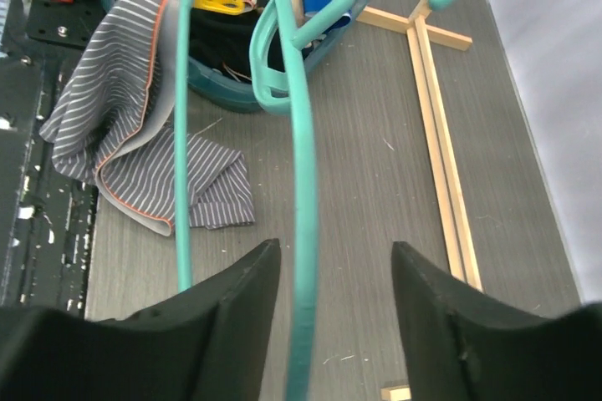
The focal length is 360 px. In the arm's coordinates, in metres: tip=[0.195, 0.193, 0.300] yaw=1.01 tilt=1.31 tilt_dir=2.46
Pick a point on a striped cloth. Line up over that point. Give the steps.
Striped cloth: at (107, 129)
Going straight down, the gripper lands at: (228, 319)
Error right in the image ≈ -0.149 m
Error up in the image ≈ 0.177 m
Image right, in the arm's axes = (cos(yaw), sin(yaw)) = (cos(1.01), sin(1.01)) = (0.532, 0.847)
Image up, in the arm's axes = (-sin(yaw), cos(yaw)) = (-0.847, 0.532)
Move = error right * image right + error up * image up = -0.149 * (0.532, 0.847) + 0.177 * (-0.847, 0.532) = (-0.229, -0.032) m
New position = tip + move = (0.195, 0.193) + (-0.229, -0.032) = (-0.034, 0.161) m
Length of the move = sqrt((-0.229)^2 + (-0.032)^2) = 0.231 m
Lined up before the move (within 0.02 m)? 0.231 >= 0.02, so no
